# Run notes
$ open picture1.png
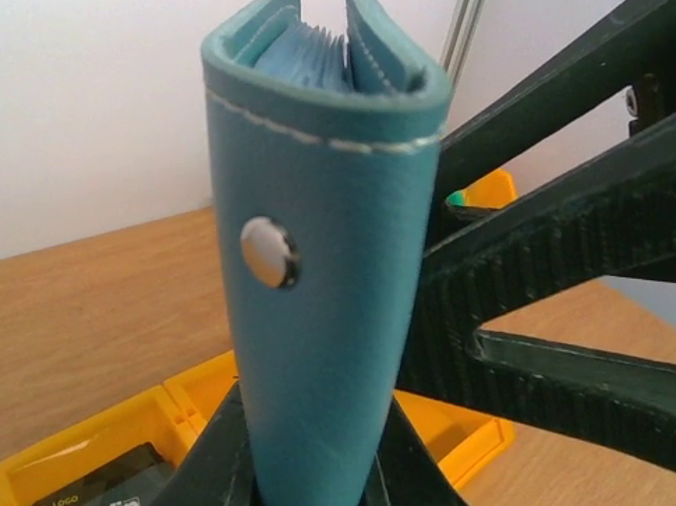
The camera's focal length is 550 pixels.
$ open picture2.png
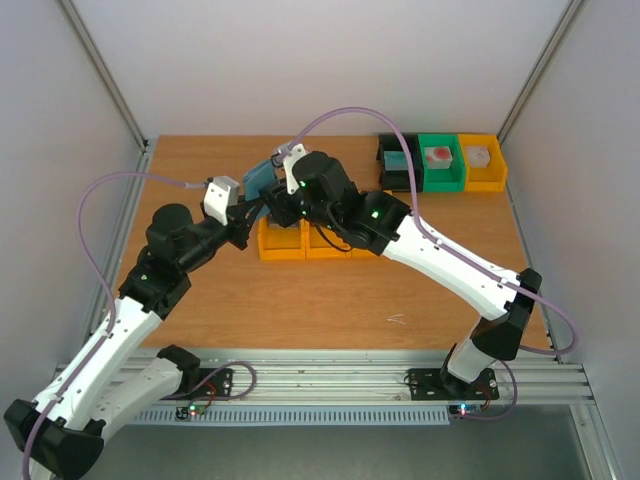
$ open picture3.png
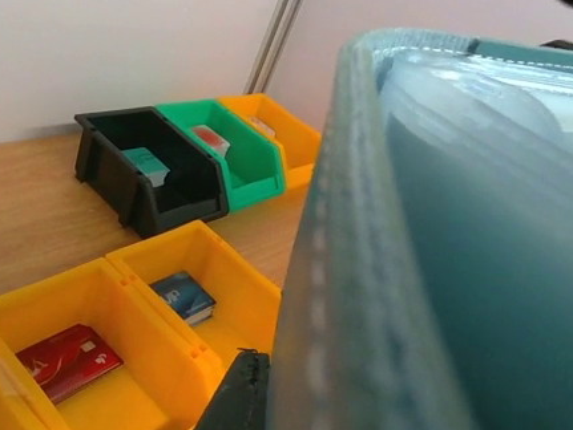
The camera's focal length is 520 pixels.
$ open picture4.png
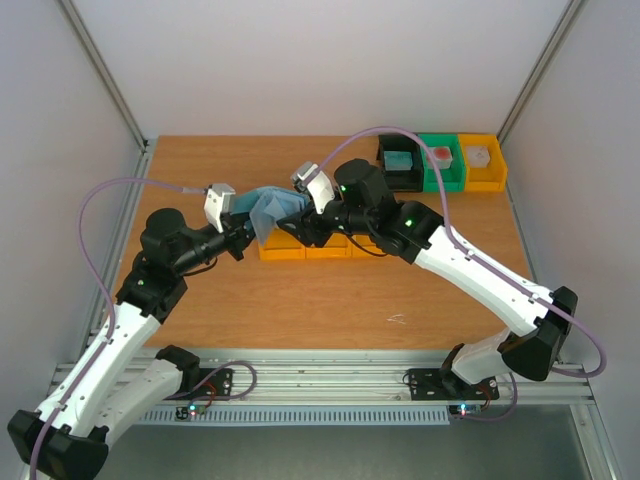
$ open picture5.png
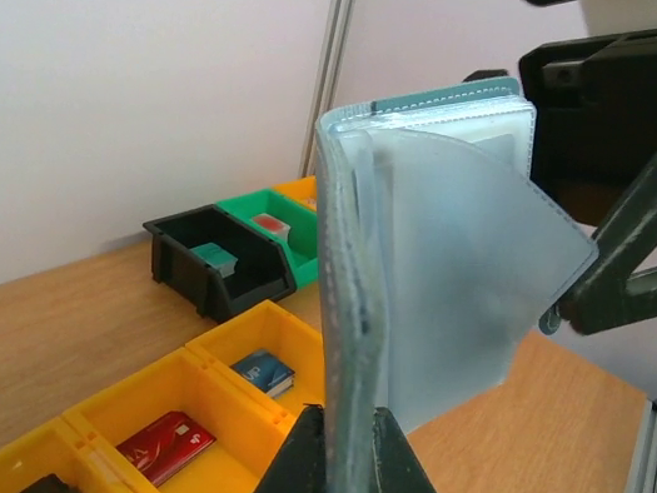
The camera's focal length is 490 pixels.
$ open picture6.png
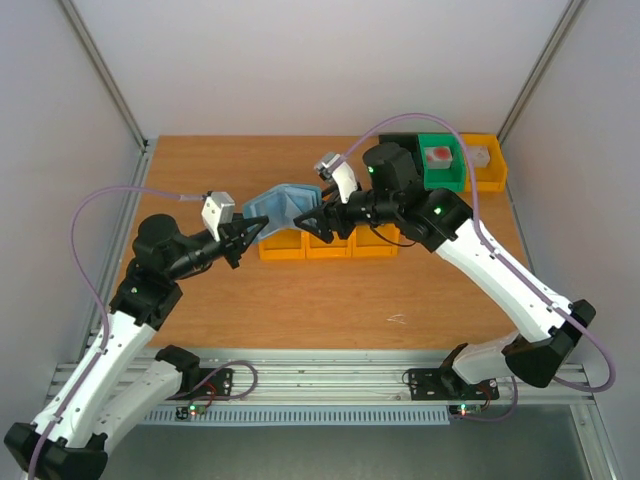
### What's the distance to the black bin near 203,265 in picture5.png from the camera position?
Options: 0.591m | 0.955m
0.591m

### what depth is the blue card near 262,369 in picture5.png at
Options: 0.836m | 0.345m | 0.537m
0.537m

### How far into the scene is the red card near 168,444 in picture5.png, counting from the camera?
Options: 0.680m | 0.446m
0.446m

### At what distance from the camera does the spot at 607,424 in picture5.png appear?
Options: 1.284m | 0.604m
0.604m

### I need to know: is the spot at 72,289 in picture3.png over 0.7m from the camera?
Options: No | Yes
No

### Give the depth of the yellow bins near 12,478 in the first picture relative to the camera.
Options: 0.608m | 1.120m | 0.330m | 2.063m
0.330m

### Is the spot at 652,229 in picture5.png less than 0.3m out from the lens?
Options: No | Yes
Yes

